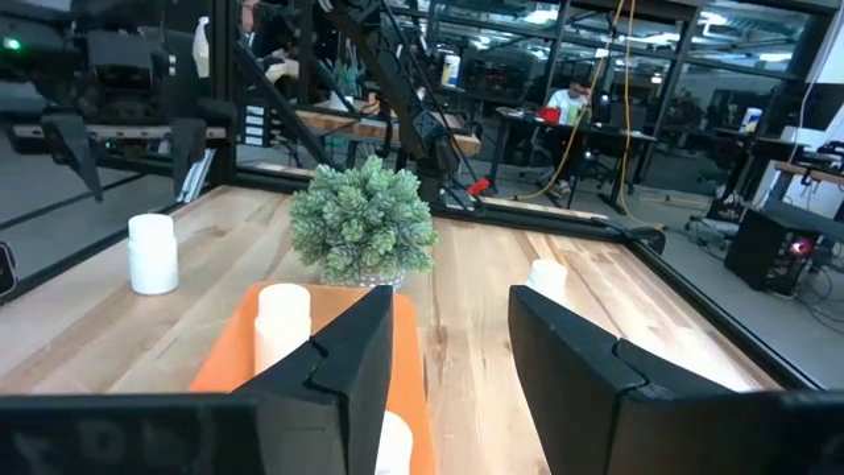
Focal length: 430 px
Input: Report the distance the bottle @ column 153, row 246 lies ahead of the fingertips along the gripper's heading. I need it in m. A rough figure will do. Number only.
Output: 0.27
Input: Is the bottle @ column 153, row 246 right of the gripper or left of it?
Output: left
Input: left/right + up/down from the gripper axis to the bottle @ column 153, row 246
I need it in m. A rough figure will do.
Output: left: 0.26, then down: 0.09
